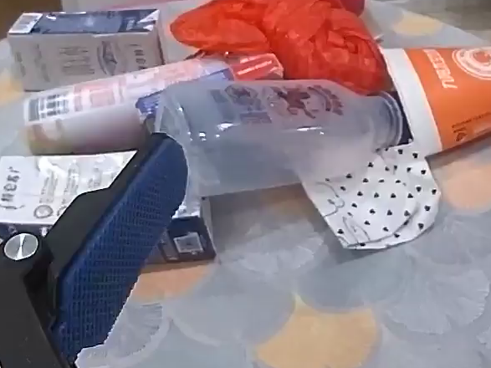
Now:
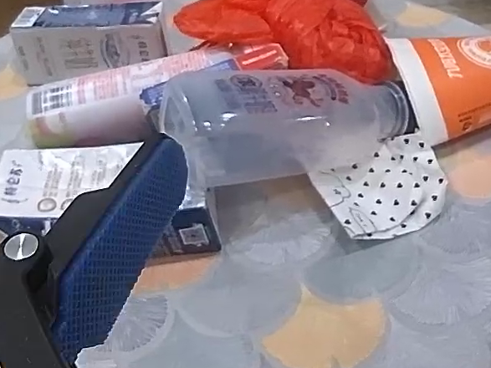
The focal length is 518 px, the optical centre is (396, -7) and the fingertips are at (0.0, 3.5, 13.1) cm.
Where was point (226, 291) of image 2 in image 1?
[220, 299]
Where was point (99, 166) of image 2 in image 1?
[95, 174]
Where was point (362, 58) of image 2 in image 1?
[357, 69]
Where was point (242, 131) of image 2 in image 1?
[237, 141]
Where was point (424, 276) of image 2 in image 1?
[416, 286]
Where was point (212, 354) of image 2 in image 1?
[206, 361]
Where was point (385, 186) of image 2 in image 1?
[378, 197]
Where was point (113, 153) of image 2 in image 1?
[109, 161]
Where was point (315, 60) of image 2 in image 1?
[311, 70]
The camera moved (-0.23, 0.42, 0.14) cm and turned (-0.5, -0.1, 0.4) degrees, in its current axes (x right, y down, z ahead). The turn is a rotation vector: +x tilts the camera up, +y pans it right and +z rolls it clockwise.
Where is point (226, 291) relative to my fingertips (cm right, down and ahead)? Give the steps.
Match in image 1: (220, 299)
Lens distortion: too large to triangulate
Estimated depth ≈ 21.4 cm
Right of the camera ≈ -8.4 cm
Down from the camera ≈ 14.7 cm
From the fingertips = (right, down, depth) - fingertips = (-8.4, 14.7, 21.4) - (0.0, 3.5, 13.1) = (-8.4, 11.2, 8.3) cm
If I closed now, would that point be between the fingertips? no
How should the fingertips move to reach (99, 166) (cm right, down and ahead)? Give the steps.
Match in image 1: (95, 174)
Lens distortion: too large to triangulate
Estimated depth ≈ 23.2 cm
Right of the camera ≈ -15.9 cm
Down from the camera ≈ 9.3 cm
From the fingertips = (right, down, depth) - fingertips = (-15.9, 9.3, 23.2) - (0.0, 3.5, 13.1) = (-15.9, 5.8, 10.1) cm
If I closed now, would that point be between the fingertips? no
